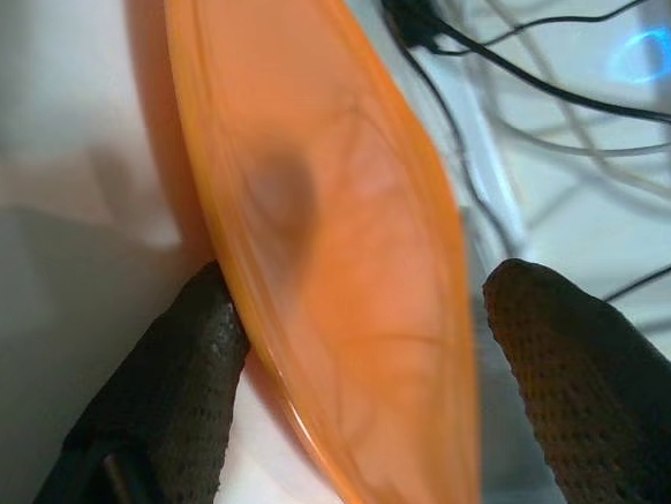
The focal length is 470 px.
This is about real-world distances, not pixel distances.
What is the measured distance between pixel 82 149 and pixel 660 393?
9.7 centimetres

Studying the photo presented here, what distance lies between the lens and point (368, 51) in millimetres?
247

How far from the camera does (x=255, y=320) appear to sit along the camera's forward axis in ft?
0.272

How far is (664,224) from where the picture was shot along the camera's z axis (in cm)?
45.2

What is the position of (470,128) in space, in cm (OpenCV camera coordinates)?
(13.1, -11.9, 45.2)

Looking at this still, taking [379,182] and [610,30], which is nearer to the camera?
[379,182]

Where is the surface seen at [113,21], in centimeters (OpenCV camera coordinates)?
(-4.3, -4.5, 9.0)

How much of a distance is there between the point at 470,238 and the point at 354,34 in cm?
24.0

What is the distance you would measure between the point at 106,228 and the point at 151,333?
2.4 cm

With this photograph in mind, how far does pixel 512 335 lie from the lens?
92 mm

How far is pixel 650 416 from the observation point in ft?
0.193

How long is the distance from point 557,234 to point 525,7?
0.227 m

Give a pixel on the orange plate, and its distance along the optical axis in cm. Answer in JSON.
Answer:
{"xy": [341, 279], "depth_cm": 15.3}

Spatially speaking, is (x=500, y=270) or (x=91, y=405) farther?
(x=500, y=270)

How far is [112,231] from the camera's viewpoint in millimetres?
83

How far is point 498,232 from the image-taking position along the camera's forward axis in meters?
0.492

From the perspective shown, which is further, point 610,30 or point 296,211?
point 610,30

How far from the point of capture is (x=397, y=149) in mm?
241
